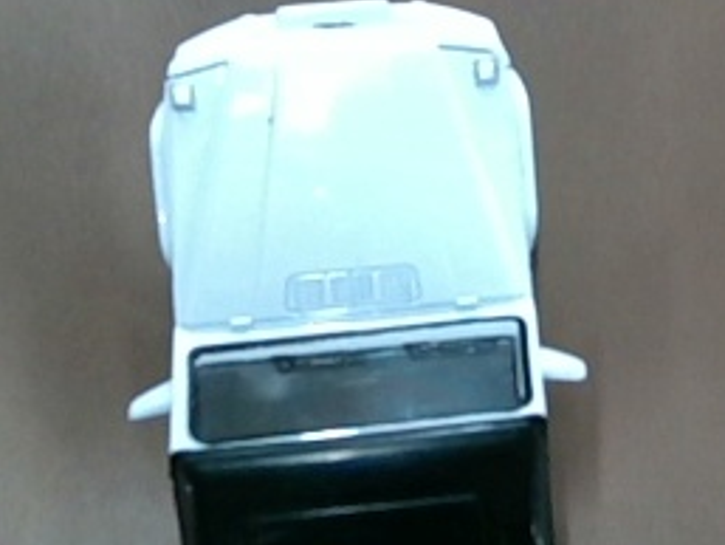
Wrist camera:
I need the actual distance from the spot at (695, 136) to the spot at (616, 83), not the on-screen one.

about 0.016m

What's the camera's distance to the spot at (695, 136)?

about 0.170m

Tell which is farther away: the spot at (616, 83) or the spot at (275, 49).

the spot at (616, 83)

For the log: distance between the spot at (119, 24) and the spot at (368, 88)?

about 0.045m

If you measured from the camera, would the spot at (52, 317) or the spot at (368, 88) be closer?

the spot at (368, 88)

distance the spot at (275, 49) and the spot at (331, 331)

about 0.038m

